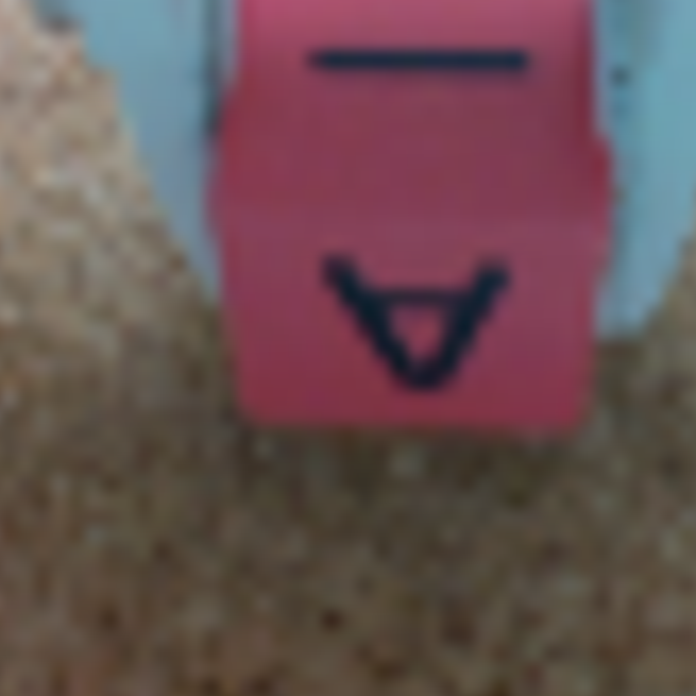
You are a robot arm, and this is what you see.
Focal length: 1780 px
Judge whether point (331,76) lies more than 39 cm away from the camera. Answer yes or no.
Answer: No.
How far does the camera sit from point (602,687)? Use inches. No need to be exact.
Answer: It's 7 in away.
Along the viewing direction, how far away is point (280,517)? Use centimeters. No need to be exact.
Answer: Somewhere near 19 cm.
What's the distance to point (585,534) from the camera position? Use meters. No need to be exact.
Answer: Estimated at 0.19 m.
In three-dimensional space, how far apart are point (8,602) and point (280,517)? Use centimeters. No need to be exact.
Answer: I'd say 3 cm.
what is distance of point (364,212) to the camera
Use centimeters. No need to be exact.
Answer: Looks like 16 cm.
